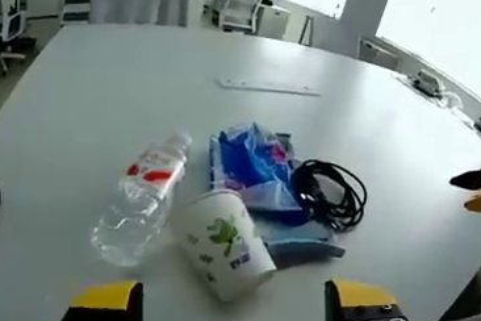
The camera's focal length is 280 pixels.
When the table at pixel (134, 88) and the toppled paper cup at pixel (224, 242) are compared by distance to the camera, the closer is the toppled paper cup.
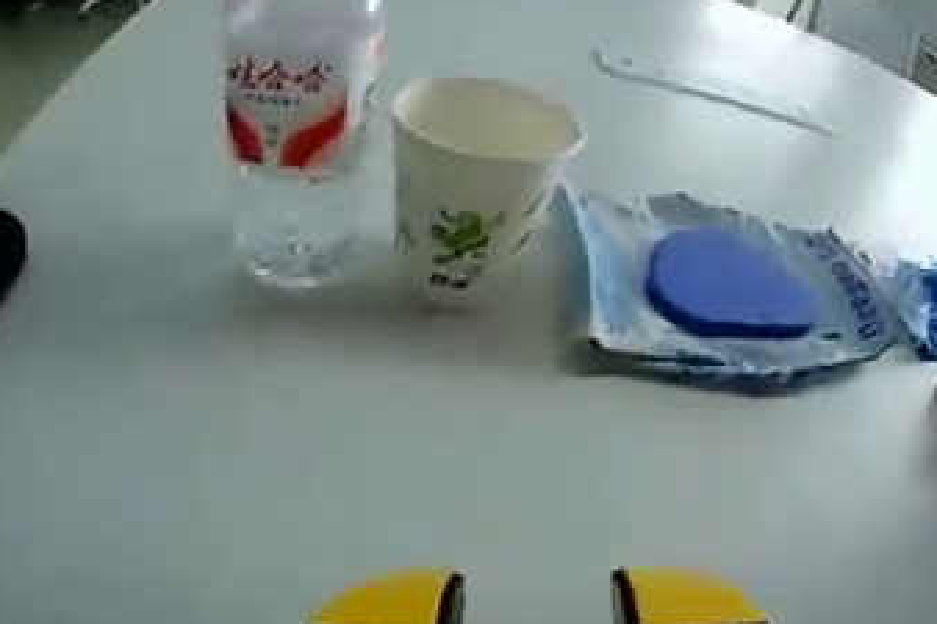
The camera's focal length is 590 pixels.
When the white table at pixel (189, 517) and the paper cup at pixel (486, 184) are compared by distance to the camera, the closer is the white table.
